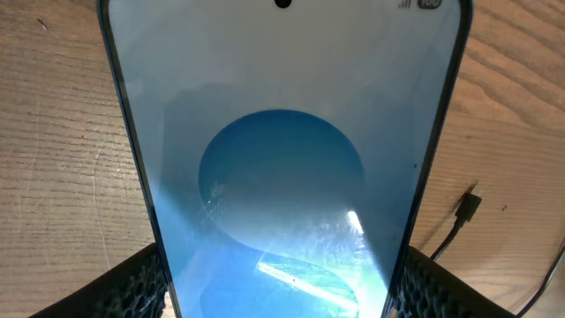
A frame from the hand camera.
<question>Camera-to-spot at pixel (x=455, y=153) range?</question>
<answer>22.0 centimetres</answer>
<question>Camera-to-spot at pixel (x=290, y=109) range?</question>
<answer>6.7 centimetres</answer>
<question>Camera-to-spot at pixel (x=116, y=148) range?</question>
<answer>14.8 centimetres</answer>
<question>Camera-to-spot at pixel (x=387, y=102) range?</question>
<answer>6.6 centimetres</answer>
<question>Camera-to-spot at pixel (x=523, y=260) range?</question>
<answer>31.2 centimetres</answer>
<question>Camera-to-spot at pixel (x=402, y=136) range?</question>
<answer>6.9 centimetres</answer>
